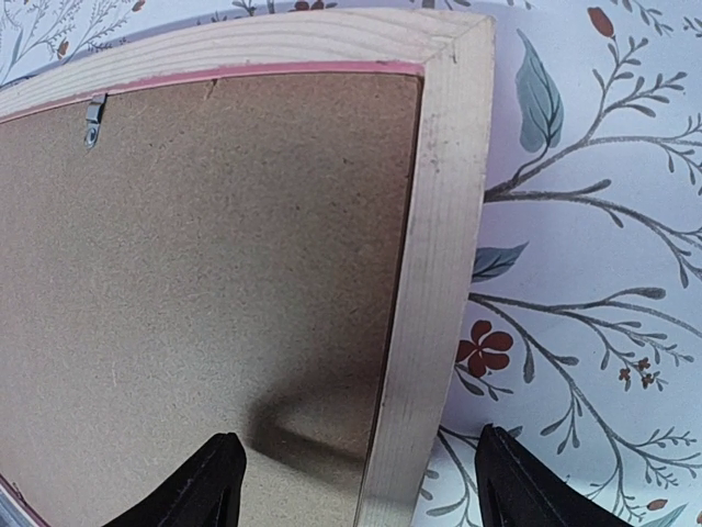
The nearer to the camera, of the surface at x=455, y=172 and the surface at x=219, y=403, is the surface at x=455, y=172.
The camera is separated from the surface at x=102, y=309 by 4.3 in.
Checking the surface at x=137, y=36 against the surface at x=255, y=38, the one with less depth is the surface at x=255, y=38.
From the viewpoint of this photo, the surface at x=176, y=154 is 3.8 in away.
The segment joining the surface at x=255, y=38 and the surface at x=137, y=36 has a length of 2.7 in.
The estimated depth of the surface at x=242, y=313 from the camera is 3.8 in.
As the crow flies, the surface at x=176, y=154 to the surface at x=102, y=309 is 2.4 in.
